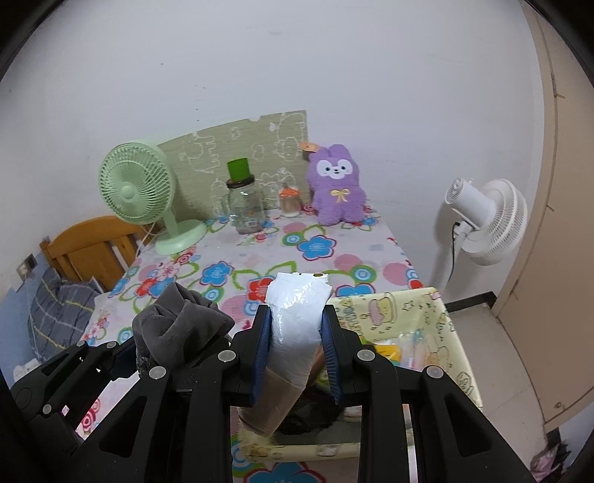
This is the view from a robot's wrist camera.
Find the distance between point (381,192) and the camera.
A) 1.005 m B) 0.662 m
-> B
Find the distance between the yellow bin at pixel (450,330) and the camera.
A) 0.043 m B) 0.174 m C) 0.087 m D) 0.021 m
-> B
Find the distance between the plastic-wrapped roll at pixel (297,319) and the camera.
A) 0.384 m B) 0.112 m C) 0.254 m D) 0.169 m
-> B
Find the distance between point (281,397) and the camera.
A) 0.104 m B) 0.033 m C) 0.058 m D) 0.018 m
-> A
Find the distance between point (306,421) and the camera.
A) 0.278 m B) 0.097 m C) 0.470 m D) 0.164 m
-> D
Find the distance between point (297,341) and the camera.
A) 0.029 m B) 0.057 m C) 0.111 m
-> C
